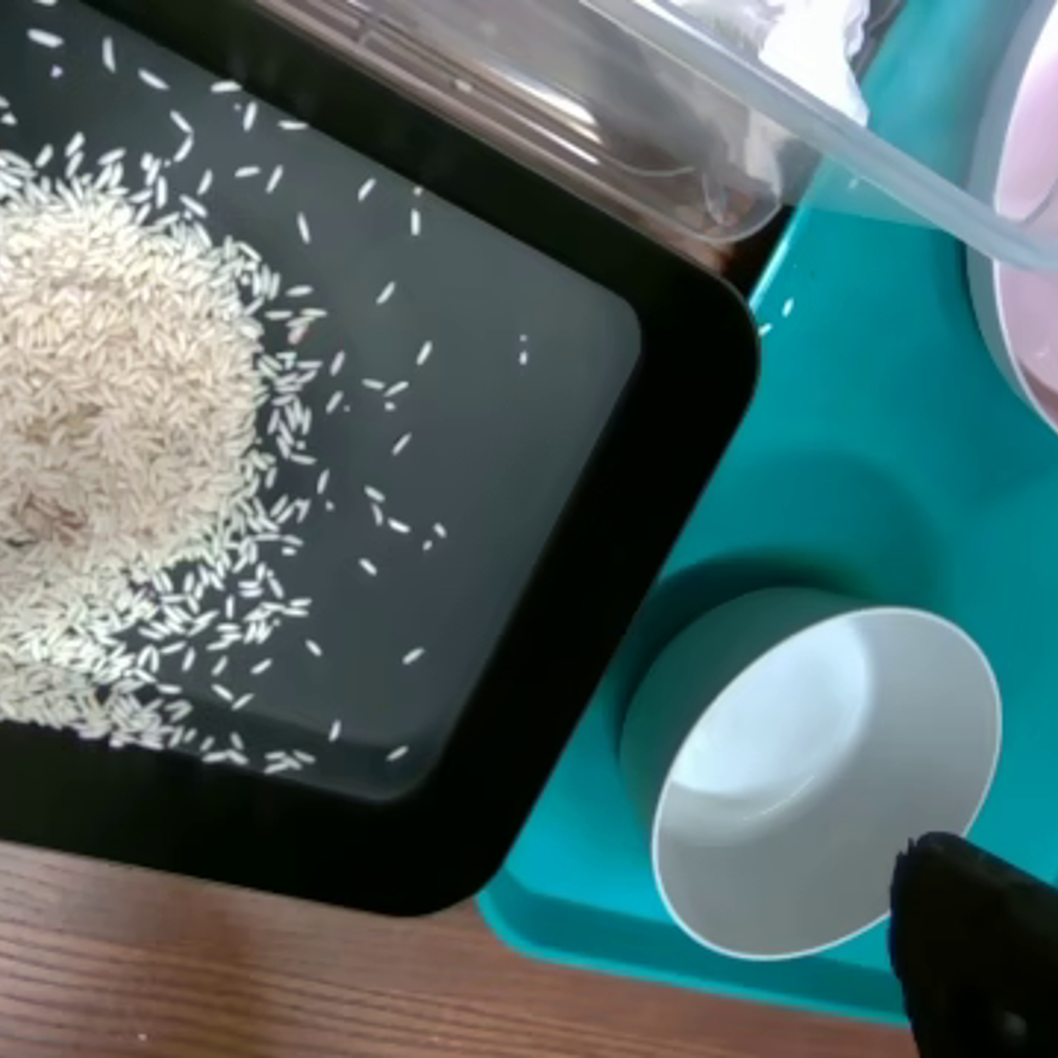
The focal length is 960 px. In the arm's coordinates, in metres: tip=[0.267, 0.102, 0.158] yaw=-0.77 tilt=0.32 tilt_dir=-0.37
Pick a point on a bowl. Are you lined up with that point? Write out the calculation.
Bowl: at (812, 709)
Spot straight below the gripper: (249, 459)
Error right in the image: about 0.184 m
Error up in the image: about -0.100 m
Image right, in the arm's axes = (cos(yaw), sin(yaw)) = (cos(-0.77), sin(-0.77)) = (0.718, -0.696)
Image up, in the arm's axes = (-sin(yaw), cos(yaw)) = (0.696, 0.718)
Move = error right * image right + error up * image up = 0.184 * (0.718, -0.696) + (-0.100) * (0.696, 0.718) = (0.063, -0.200) m
New position = tip + move = (0.267, 0.102) + (0.063, -0.200) = (0.330, -0.098) m
Distance to move = sqrt(0.063^2 + (-0.200)^2) = 0.210 m
Lined up (within 0.02 m)? 0.210 >= 0.02, so no
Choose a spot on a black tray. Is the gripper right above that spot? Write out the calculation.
Black tray: at (571, 436)
Spot straight below the gripper: (249, 459)
Error right in the image: about 0.090 m
Error up in the image: about 0.001 m
Image right, in the arm's axes = (cos(yaw), sin(yaw)) = (cos(-0.77), sin(-0.77)) = (0.718, -0.696)
Image up, in the arm's axes = (-sin(yaw), cos(yaw)) = (0.696, 0.718)
Move = error right * image right + error up * image up = 0.090 * (0.718, -0.696) + 0.001 * (0.696, 0.718) = (0.065, -0.062) m
New position = tip + move = (0.267, 0.102) + (0.065, -0.062) = (0.332, 0.040) m
Distance to move = sqrt(0.065^2 + (-0.062)^2) = 0.090 m
Lined up (within 0.02 m)? 0.090 >= 0.02, so no
